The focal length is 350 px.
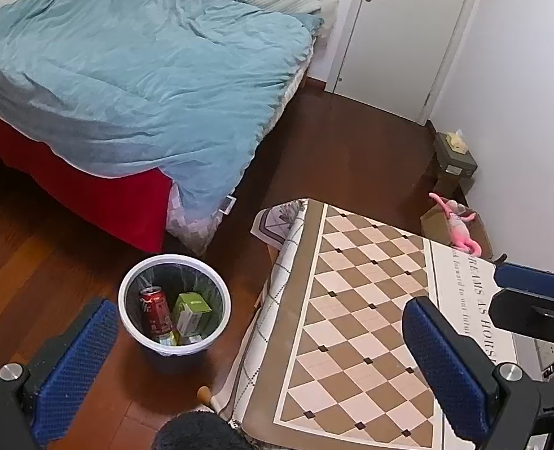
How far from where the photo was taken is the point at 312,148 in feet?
6.338

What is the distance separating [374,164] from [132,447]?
1837 mm

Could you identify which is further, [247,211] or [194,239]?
[247,211]

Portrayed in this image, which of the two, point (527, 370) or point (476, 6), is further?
point (476, 6)

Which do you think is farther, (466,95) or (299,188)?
(466,95)

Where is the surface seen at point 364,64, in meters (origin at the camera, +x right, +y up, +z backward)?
(0.725, 1.291, -2.531)

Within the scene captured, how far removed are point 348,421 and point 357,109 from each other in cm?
252.6

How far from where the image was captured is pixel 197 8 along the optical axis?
1724mm

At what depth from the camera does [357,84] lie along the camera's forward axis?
265.7 centimetres

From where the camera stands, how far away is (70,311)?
88.5 centimetres

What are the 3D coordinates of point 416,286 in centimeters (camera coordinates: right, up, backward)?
(30.3, -13.6, -70.1)

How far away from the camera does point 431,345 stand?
0.305 feet

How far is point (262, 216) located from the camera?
0.970 meters

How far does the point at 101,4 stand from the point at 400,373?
2091 millimetres

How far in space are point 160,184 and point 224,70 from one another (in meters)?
0.457

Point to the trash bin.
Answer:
(174,304)

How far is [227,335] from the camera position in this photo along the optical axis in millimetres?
993

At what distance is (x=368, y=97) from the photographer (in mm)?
2707
